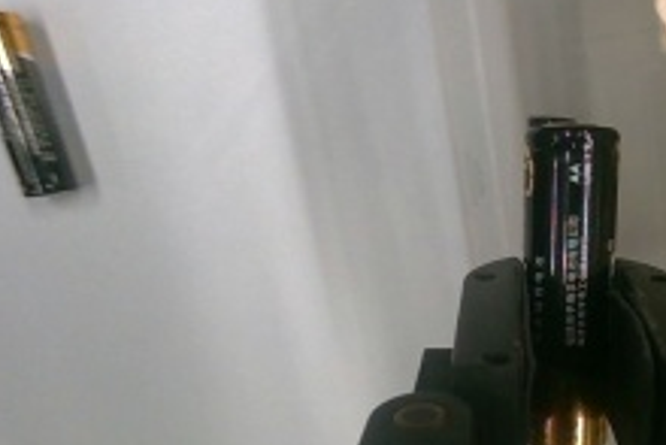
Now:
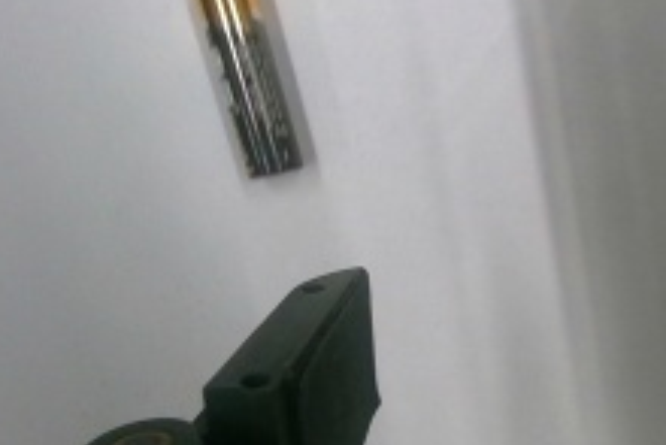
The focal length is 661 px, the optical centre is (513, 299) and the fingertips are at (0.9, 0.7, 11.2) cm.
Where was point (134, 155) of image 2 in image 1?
out of view
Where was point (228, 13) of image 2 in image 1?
out of view
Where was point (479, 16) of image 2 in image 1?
[241, 58]
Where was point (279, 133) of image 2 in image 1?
[46, 159]
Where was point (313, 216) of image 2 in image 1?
[94, 231]
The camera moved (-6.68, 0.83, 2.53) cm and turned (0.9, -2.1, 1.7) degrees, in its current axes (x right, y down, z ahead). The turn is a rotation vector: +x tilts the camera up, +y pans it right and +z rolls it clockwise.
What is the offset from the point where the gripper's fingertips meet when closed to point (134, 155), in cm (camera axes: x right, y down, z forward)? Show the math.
Same point in image 1: out of view, so can't triangulate
Estimated depth ≈ 16.9 cm
Right of the camera = (x − centre x) × depth ÷ focal length = (134 − 513) × 16.9 ÷ 661 = -9.7 cm
Down from the camera = (y − centre y) × depth ÷ focal length = (155 − 299) × 16.9 ÷ 661 = -3.7 cm
From the fingertips = (right, down, depth) − fingertips = (-9.7, -3.7, 16.9) − (0.9, 0.7, 11.2) = (-10.6, -4.4, 5.7) cm
Between the fingers? no
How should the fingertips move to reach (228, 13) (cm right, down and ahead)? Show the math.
Same point in image 1: out of view, so can't triangulate
Estimated depth ≈ 15.4 cm
Right of the camera = (x − centre x) × depth ÷ focal length = (228 − 513) × 15.4 ÷ 661 = -6.6 cm
Down from the camera = (y − centre y) × depth ÷ focal length = (13 − 299) × 15.4 ÷ 661 = -6.7 cm
From the fingertips = (right, down, depth) − fingertips = (-6.6, -6.7, 15.4) − (0.9, 0.7, 11.2) = (-7.5, -7.4, 4.2) cm
Between the fingers? no
